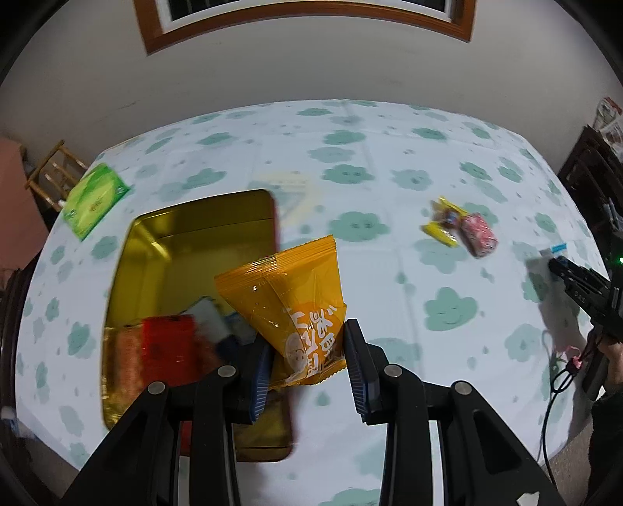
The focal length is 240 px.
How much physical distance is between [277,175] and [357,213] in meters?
0.125

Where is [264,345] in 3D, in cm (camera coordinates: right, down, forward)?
(-1.8, 3.2, 9.1)

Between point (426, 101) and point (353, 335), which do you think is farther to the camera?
point (426, 101)

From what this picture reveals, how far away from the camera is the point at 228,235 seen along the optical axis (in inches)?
10.31

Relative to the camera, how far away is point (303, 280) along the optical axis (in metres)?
0.097

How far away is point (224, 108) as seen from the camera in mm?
955

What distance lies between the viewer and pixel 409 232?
0.258 meters

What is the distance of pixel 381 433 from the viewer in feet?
0.528

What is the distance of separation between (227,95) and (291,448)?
4.200ft

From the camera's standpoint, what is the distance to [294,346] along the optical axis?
9.2 cm

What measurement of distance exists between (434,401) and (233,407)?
0.215 feet

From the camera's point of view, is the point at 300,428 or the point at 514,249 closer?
the point at 300,428

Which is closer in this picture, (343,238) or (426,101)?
(343,238)

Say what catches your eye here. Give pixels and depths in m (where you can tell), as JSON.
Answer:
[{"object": "open gold tin", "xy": [203, 218], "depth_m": 0.244}, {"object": "orange snack packet", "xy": [290, 304], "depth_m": 0.092}, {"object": "green tissue pack", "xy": [94, 198]}]

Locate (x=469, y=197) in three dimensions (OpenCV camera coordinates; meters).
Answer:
(0.235, -0.100, 0.288)

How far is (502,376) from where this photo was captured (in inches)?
6.69

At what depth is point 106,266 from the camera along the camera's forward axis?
0.253 metres

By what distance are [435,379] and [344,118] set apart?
1.445 feet
